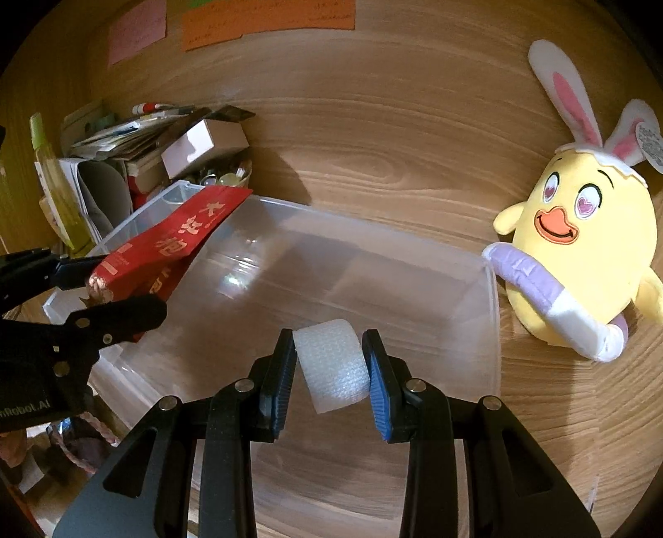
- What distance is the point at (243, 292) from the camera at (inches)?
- I'd say 8.1 inches.
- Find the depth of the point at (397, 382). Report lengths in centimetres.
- Looks like 7.9 centimetres.
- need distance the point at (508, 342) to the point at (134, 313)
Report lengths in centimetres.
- Straight line: 26.4 centimetres.
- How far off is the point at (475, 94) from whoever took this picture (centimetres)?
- Roughly 16.4 centimetres from the viewpoint.
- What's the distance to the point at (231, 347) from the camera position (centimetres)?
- It's about 17.1 centimetres away.
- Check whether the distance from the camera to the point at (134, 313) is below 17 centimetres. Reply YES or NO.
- YES
